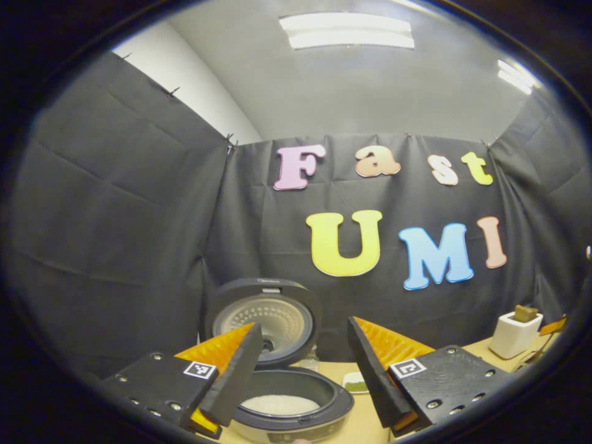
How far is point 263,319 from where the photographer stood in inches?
13.90

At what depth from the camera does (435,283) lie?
0.691 m

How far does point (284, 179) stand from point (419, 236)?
0.808 meters

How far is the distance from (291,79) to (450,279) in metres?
2.816

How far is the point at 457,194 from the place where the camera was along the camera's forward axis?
80.9cm

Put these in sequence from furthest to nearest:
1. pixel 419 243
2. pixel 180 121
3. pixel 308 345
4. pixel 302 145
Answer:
pixel 302 145 → pixel 180 121 → pixel 419 243 → pixel 308 345

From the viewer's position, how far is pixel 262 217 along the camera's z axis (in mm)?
1021

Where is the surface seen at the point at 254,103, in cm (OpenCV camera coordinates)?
(-63.2, -197.1, 236.3)

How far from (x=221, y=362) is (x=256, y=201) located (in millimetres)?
1045

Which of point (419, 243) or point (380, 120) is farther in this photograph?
point (380, 120)

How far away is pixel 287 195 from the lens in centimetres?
106.1

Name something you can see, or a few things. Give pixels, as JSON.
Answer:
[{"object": "open rice cooker", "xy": [285, 395]}]

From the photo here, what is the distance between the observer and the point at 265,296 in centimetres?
33.8

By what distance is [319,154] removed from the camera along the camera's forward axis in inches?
45.58

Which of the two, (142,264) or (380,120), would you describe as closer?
(142,264)

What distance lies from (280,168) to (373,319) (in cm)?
105.6

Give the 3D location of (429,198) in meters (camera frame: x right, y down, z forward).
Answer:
(0.693, -0.142, 0.849)

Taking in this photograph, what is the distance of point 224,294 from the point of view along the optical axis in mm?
302
